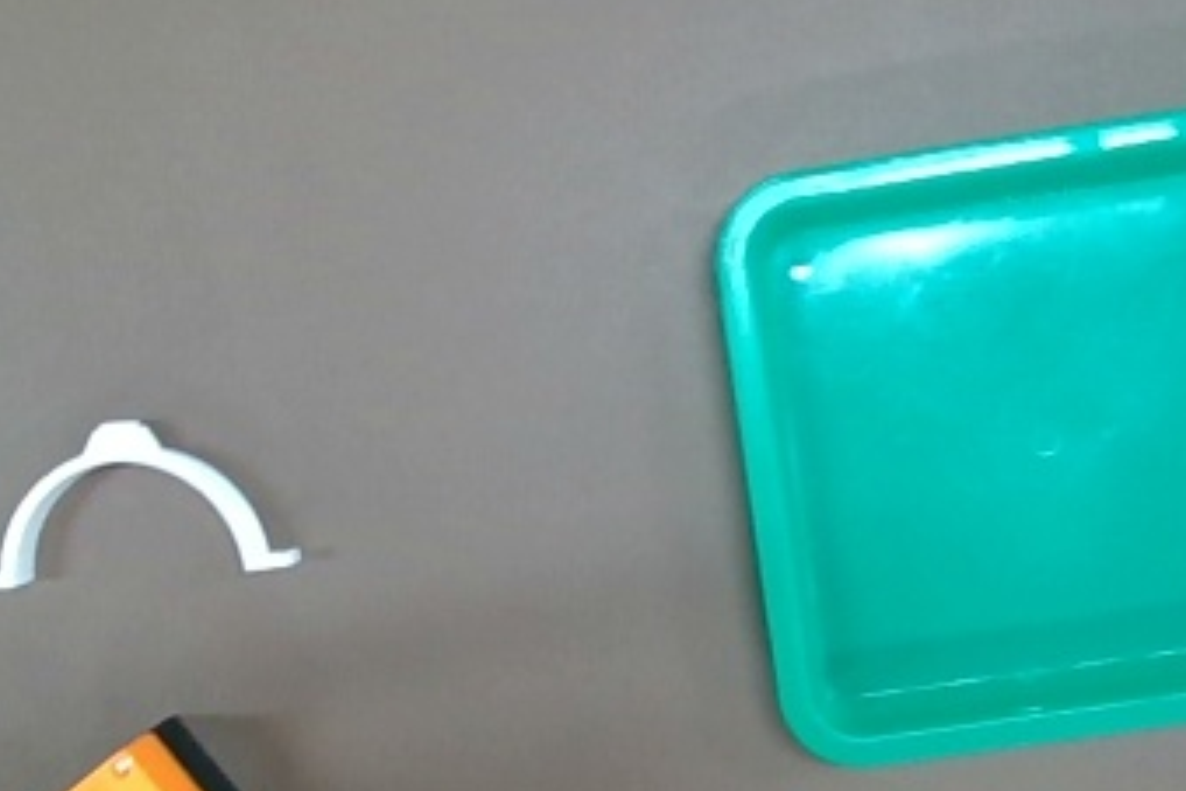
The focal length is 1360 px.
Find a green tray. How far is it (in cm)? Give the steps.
Pixel: (1135, 428)
Edge pixels: (1097, 127), (1181, 720)
Size in pixels = √((1181 - 1097)² + (720 - 127)²) = 599 px
Actual size ≈ 26.0 cm
Depth = focal length × actual size / size in pixels = 1360 × 26.0 / 599 = 59.0 cm
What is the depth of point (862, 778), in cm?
63.6
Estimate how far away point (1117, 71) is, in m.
0.591
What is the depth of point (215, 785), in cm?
63.6
